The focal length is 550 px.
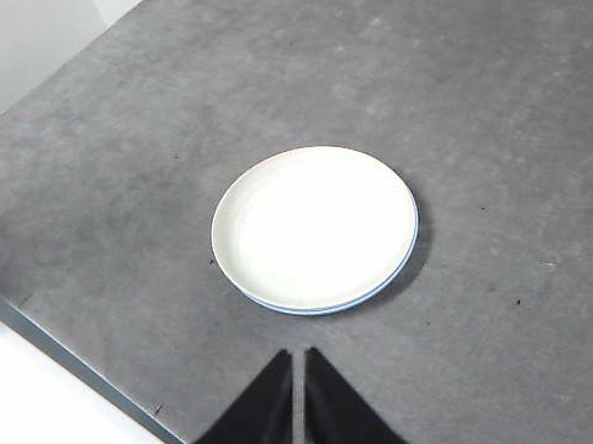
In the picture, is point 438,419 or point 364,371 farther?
point 364,371

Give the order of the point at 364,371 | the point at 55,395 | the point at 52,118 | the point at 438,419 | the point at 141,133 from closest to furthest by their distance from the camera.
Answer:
the point at 438,419 < the point at 364,371 < the point at 55,395 < the point at 141,133 < the point at 52,118

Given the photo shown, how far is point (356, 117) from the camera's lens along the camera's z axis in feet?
2.156

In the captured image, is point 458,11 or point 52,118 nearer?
point 458,11

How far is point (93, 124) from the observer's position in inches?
29.88

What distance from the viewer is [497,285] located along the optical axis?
0.484 meters

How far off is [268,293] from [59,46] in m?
1.289

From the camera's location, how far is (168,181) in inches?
25.98

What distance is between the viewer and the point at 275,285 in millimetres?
519

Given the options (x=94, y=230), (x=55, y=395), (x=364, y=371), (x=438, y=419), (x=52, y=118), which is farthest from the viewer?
(x=52, y=118)

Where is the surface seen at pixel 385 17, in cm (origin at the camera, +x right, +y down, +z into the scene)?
(12.2, -28.0, 76.2)

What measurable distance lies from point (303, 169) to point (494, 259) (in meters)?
0.221

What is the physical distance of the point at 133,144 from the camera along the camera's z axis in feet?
2.346

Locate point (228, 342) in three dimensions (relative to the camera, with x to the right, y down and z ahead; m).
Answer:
(-0.064, 0.113, 0.511)

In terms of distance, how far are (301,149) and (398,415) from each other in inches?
11.95

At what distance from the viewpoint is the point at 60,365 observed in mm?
536

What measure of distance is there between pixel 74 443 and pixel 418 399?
0.299 meters

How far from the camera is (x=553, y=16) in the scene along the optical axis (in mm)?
687

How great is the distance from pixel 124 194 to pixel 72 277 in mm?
120

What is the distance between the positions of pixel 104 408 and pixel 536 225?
1.412 ft

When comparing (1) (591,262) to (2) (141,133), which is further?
(2) (141,133)

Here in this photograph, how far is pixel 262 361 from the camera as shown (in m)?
0.491

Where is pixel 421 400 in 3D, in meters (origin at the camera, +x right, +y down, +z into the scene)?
(0.100, 0.143, 0.437)
